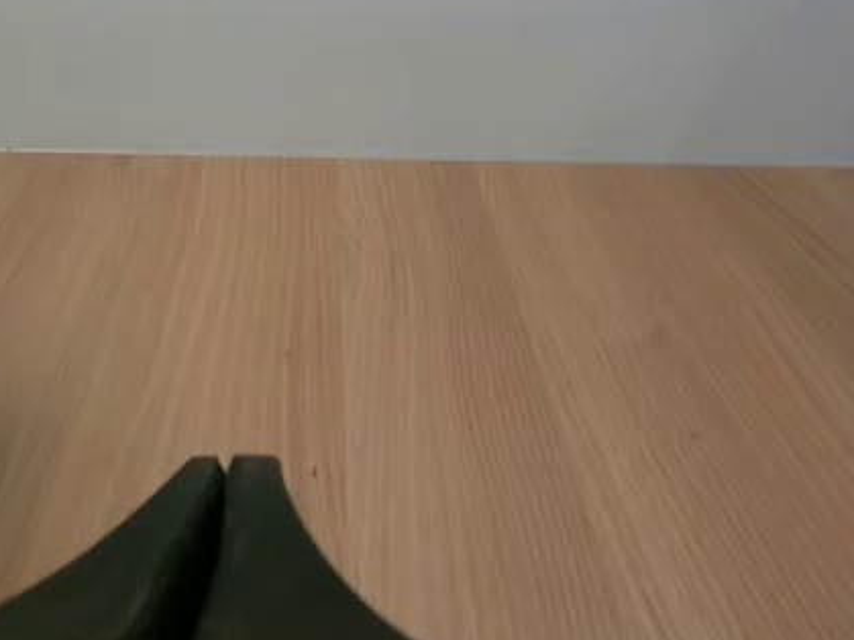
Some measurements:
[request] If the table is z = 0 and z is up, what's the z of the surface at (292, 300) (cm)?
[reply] 0.0cm
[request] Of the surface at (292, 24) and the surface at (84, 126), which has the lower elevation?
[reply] the surface at (84, 126)
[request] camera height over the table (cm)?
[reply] 22.0cm
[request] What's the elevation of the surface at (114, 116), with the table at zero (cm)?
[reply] 2.5cm
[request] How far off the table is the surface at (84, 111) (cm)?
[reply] 2.8cm
